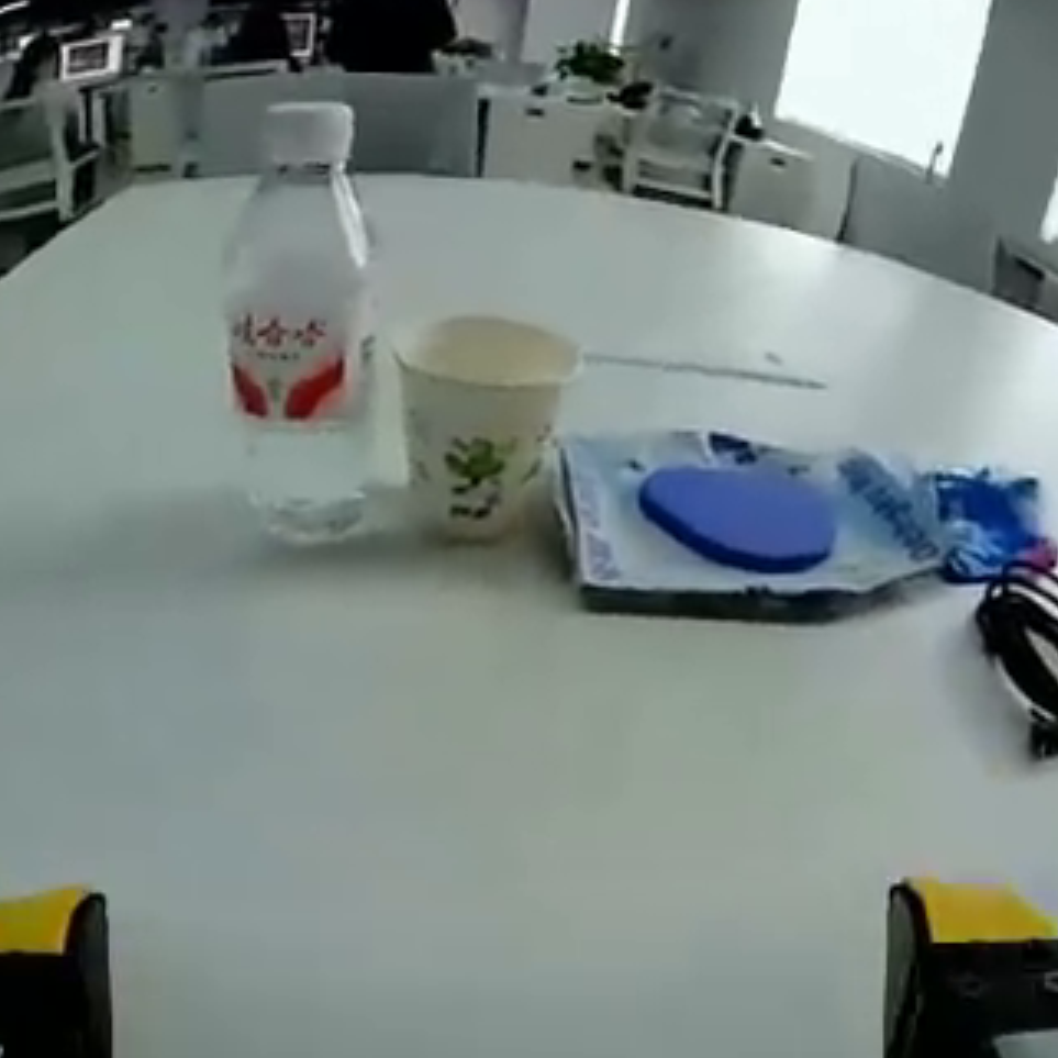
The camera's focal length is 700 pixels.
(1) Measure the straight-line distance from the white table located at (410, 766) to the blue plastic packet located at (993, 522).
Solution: The vector from the white table to the blue plastic packet has a length of 15 inches.
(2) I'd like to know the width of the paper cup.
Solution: Side to side, the width of the paper cup is about 2 inches.
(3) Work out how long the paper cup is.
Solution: Measured along its longest side, the paper cup is about 4 inches.
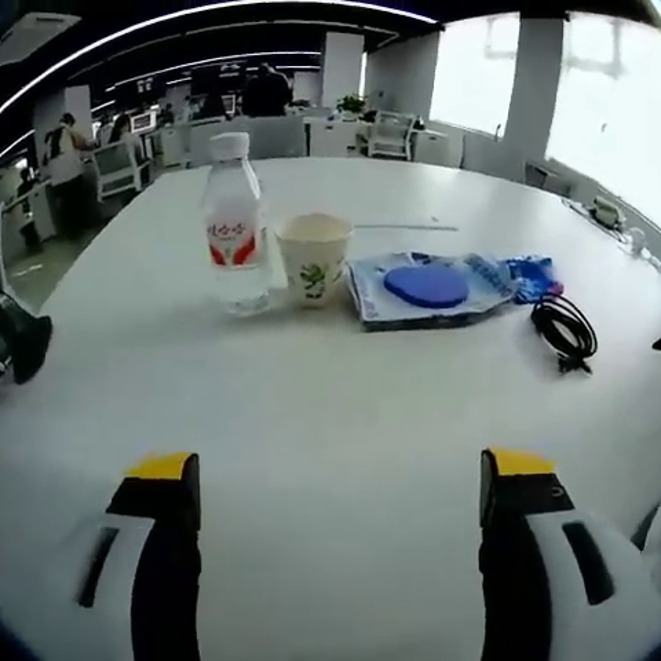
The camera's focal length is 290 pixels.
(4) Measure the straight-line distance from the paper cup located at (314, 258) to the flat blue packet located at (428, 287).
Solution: The vector from the paper cup to the flat blue packet has a length of 6 inches.
